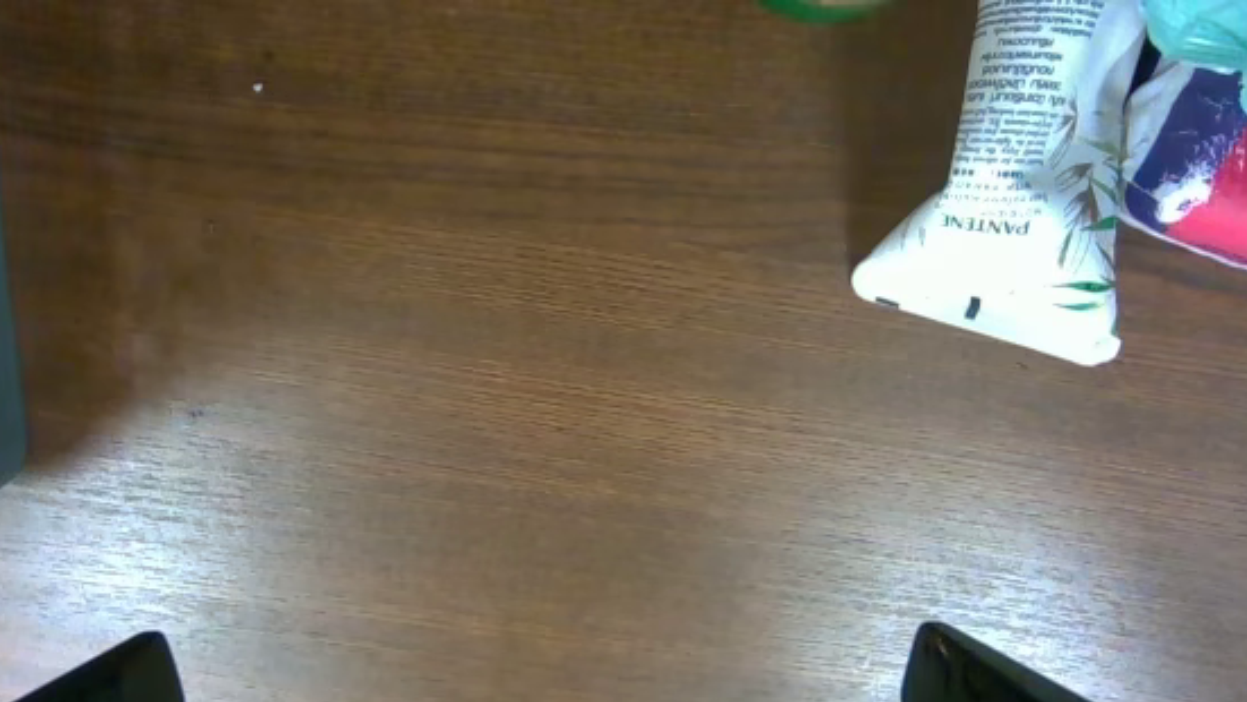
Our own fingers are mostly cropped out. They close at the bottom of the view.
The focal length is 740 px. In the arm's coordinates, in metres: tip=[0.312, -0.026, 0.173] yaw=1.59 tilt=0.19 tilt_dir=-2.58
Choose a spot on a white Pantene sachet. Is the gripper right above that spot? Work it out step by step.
White Pantene sachet: at (994, 261)
Where the gripper would land: (595, 356)
Error right in the image ≈ 0.112 m
Error up in the image ≈ 0.041 m
Image right, in the arm's axes = (cos(yaw), sin(yaw)) = (cos(1.59), sin(1.59)) = (-0.019, 1.000)
Image up, in the arm's axes = (-sin(yaw), cos(yaw)) = (-1.000, -0.019)
Move = error right · image right + error up · image up = 0.112 · (-0.019, 1.000) + 0.041 · (-1.000, -0.019) = (-0.043, 0.111) m
Goal = tip + move = (0.312, -0.026) + (-0.043, 0.111) = (0.269, 0.085) m
Distance to move = √((-0.043)² + 0.111²) = 0.119 m
Lined up (within 0.02 m)? 0.119 ≥ 0.02, so no
